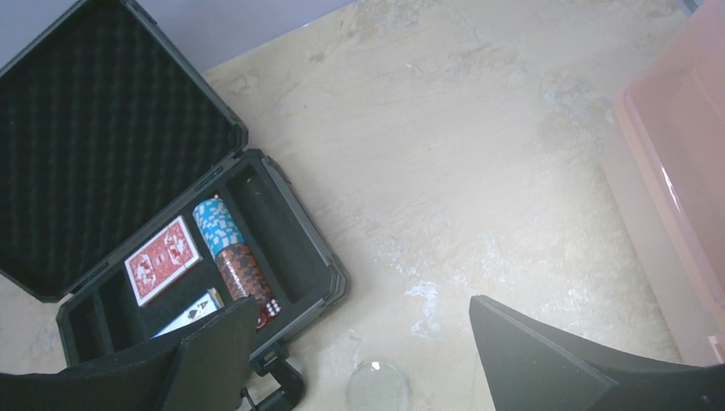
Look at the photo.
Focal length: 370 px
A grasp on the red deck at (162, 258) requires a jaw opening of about 9.0 centimetres.
